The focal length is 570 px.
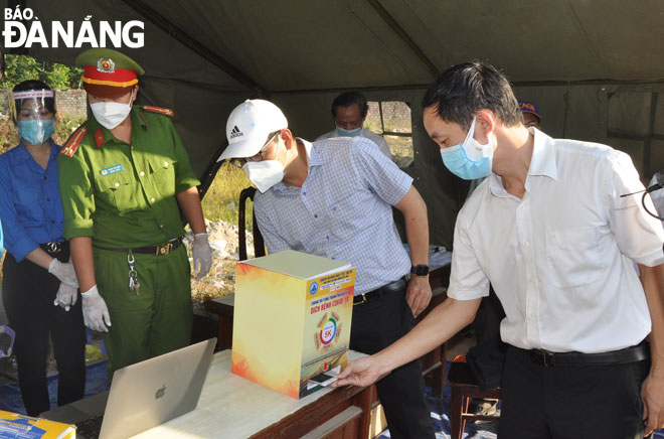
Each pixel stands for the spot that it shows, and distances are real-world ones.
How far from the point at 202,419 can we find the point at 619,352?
1.04 meters

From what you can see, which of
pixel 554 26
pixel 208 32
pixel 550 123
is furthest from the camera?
pixel 208 32

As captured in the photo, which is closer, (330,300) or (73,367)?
(330,300)

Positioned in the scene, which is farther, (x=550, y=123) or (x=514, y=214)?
(x=550, y=123)

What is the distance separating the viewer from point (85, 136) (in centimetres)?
240

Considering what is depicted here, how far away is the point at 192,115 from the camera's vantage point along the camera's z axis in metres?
4.66

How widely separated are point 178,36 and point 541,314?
370 cm

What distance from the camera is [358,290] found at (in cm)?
209

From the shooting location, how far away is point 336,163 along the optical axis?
210cm

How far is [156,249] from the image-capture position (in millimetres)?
2500

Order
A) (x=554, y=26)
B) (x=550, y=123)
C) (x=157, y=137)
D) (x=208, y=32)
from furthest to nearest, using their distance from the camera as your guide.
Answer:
(x=208, y=32), (x=550, y=123), (x=554, y=26), (x=157, y=137)

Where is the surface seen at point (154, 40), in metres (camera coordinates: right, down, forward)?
(-1.31, -1.31, 4.19)

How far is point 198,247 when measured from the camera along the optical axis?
2.92 meters

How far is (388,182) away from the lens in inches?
83.4

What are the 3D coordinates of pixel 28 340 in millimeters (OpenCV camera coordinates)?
(-1488, 595, 2795)

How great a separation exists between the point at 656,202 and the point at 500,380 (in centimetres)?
107

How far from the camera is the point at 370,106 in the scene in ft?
15.1

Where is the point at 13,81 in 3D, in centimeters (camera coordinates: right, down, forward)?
(-231, -100, 414)

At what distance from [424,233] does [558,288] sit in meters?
0.84

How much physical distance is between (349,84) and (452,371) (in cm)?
264

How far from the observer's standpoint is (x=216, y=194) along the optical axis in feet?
19.4

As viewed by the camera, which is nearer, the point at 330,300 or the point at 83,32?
the point at 330,300

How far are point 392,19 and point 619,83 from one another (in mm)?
1390
